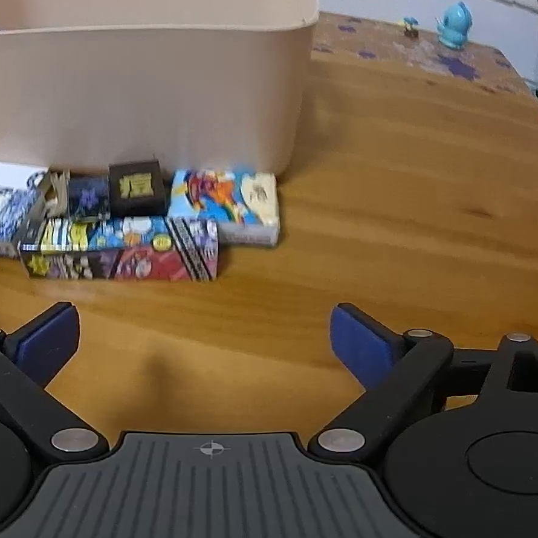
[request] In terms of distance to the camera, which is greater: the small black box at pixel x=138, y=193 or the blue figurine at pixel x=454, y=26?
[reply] the blue figurine
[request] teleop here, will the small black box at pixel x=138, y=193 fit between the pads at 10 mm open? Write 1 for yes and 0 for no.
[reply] 0
